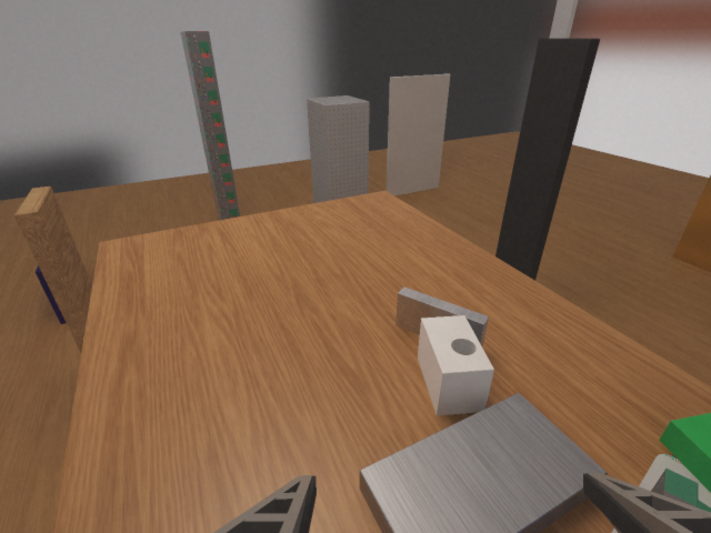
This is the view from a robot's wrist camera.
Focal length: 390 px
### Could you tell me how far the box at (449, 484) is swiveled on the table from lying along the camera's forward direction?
64 degrees

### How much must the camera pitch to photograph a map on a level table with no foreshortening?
59 degrees

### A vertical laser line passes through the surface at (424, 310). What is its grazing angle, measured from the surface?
1 degree

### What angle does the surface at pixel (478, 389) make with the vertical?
0 degrees

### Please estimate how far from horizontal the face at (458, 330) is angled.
0 degrees

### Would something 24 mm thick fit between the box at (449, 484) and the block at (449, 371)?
no

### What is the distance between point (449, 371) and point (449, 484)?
105 mm

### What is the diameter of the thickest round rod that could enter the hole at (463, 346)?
27 mm

